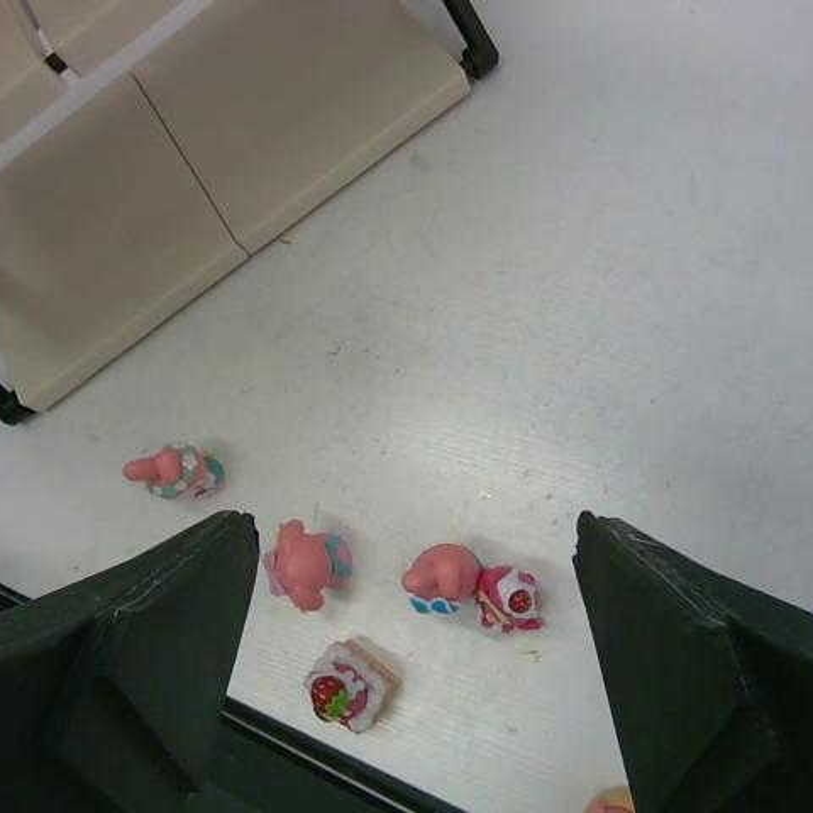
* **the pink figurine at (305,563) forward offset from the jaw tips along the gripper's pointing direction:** 0.116 m
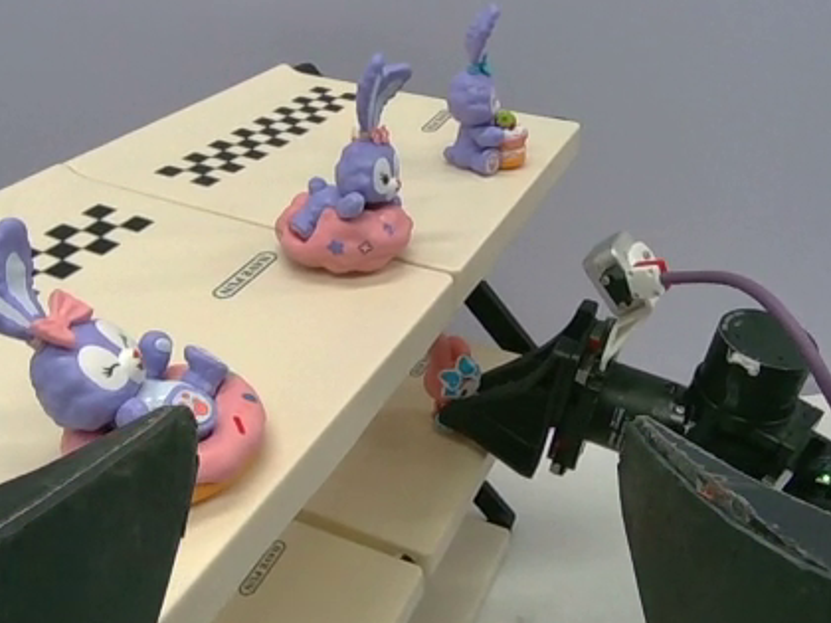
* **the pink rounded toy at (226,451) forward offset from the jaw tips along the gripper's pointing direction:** 0.031 m
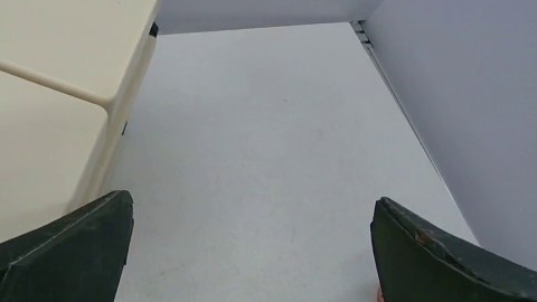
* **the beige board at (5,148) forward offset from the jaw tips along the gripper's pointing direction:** 0.013 m
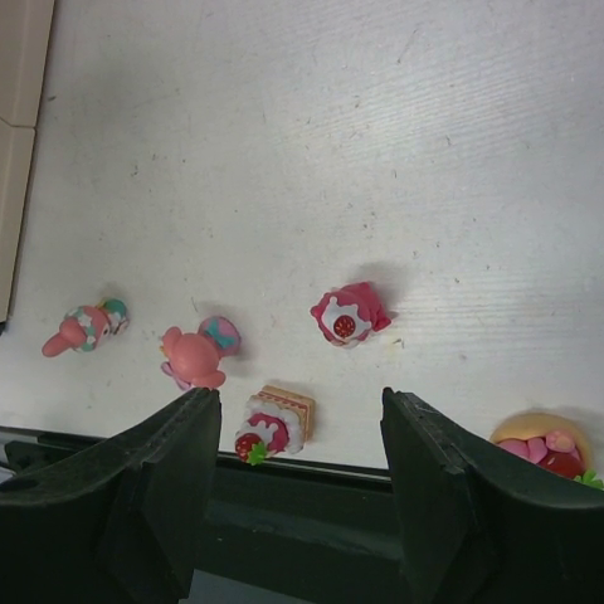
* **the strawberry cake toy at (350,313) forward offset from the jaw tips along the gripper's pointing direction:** 0.108 m
